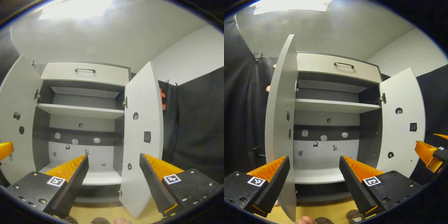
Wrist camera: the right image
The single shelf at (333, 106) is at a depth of 0.477 meters.
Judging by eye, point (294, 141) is 0.547 meters from the camera.
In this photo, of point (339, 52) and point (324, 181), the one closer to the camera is point (324, 181).
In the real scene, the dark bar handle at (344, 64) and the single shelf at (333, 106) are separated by 0.242 meters, point to point.
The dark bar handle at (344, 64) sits 0.429 meters from the camera.
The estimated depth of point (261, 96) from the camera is 0.545 meters.
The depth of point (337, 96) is 0.666 meters.
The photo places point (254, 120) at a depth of 0.513 meters.
